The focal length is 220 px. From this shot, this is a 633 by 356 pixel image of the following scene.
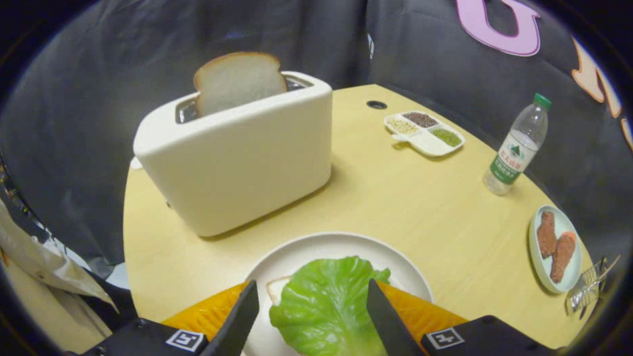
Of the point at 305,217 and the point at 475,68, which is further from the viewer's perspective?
the point at 475,68

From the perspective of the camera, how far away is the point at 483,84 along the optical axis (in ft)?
1.384

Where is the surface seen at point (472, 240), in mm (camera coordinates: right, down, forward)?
(222, 95, 247)

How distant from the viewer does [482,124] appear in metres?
0.493

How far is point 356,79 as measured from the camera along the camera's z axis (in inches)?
30.44

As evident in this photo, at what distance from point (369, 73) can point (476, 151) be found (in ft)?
1.715

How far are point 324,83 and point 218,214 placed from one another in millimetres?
204

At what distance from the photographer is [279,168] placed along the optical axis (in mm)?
240

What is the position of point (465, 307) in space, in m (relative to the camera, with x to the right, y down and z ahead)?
(0.182, 0.172, 0.177)

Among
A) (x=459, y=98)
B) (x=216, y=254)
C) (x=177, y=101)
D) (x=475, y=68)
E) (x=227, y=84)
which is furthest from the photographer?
(x=459, y=98)

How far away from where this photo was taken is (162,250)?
0.241 meters

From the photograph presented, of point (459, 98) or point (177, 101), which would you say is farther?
point (459, 98)

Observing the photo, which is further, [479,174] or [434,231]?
[479,174]

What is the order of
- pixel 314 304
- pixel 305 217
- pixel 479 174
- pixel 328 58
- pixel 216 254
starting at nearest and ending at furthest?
pixel 314 304 < pixel 216 254 < pixel 305 217 < pixel 479 174 < pixel 328 58

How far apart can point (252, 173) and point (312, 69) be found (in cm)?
63.7

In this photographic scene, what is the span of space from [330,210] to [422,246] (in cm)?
13.4

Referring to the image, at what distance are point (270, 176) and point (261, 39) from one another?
60.0 cm

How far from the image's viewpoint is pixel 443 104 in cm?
57.5

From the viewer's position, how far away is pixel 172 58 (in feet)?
1.485

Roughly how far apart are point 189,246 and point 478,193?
18.28 inches

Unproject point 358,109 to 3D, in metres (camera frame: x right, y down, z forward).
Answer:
(0.101, -0.195, 0.519)

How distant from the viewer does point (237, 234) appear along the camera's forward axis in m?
0.266

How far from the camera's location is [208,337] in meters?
0.061
